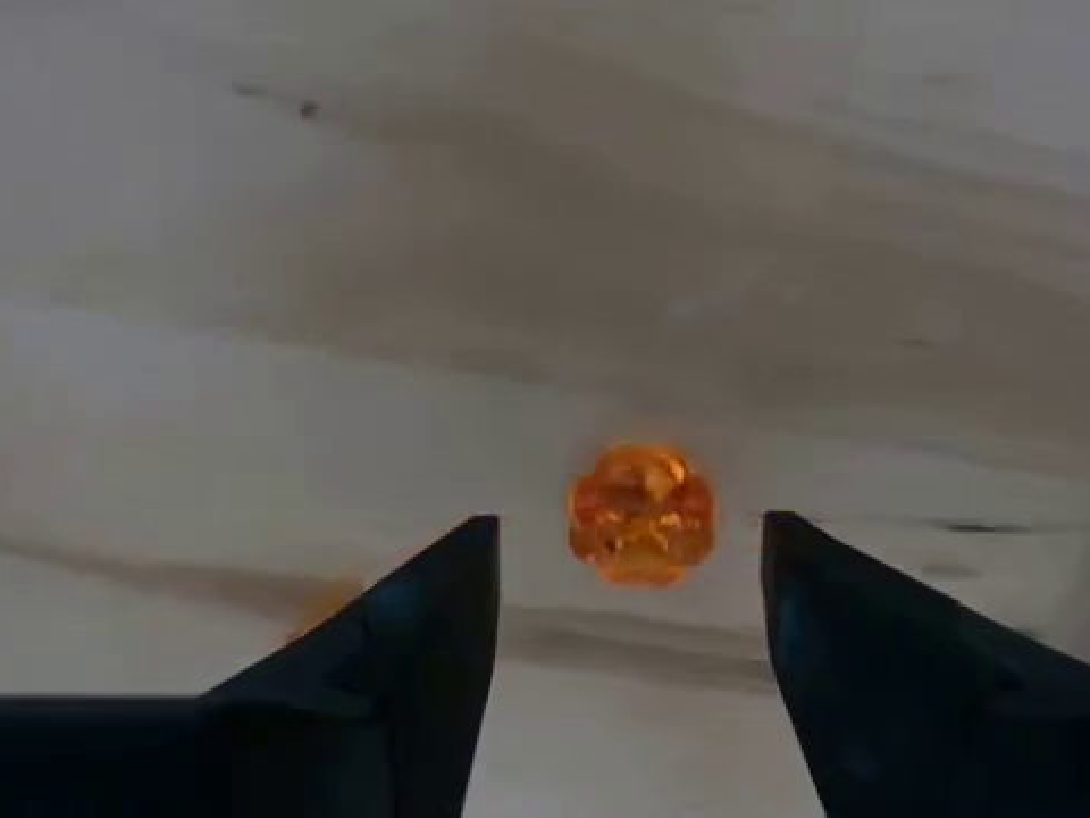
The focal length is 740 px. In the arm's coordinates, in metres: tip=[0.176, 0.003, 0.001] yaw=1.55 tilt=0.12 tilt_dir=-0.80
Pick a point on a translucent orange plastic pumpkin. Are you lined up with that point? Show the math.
Translucent orange plastic pumpkin: at (643, 512)
Spot straight below the gripper: (635, 521)
Offset right in the image ≈ 0.001 m
Offset up in the image ≈ 0.001 m
Image right, in the arm's axes = (cos(yaw), sin(yaw)) = (cos(1.55), sin(1.55)) = (0.021, 1.000)
Image up, in the arm's axes = (-sin(yaw), cos(yaw)) = (-1.000, 0.021)
Move = offset right × image right + offset up × image up = 0.001 × (0.021, 1.000) + 0.001 × (-1.000, 0.021) = (-0.001, 0.001) m
Target = tip + move = (0.176, 0.003) + (-0.001, 0.001) = (0.175, 0.004) m
Length of the move = √((-0.001)² + 0.001²) = 0.001 m
Lined up (within 0.02 m)? 0.001 < 0.02, so yes
